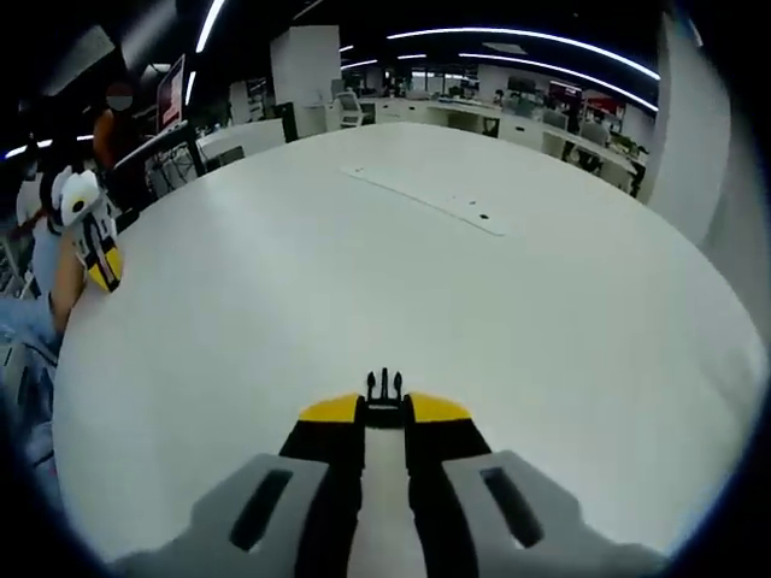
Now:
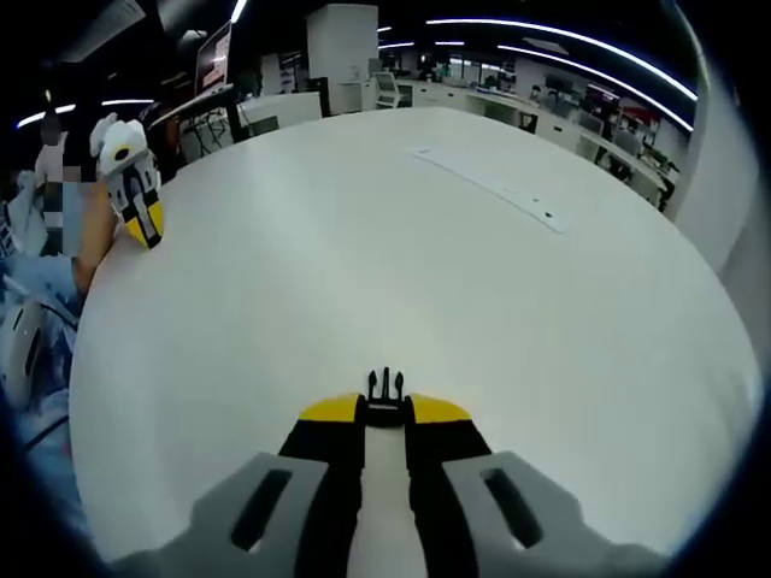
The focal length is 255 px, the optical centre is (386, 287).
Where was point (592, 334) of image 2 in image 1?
[536, 347]
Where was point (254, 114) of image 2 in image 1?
[220, 146]
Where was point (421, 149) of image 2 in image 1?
[360, 169]
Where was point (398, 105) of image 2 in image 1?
[361, 123]
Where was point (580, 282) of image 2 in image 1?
[523, 288]
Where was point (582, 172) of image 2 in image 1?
[539, 168]
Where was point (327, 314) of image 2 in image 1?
[240, 351]
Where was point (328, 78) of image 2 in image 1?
[293, 103]
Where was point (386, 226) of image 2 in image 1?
[305, 256]
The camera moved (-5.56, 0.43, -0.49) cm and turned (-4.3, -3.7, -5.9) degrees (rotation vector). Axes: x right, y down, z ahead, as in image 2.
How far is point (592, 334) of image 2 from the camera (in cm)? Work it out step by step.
Same point in image 1: (536, 347)
Lens distortion: too large to triangulate
Depth by eye ≈ 15.3 cm
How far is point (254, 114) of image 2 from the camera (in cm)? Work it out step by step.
Same point in image 1: (220, 146)
Lens distortion: too large to triangulate
Depth by eye ≈ 145.4 cm
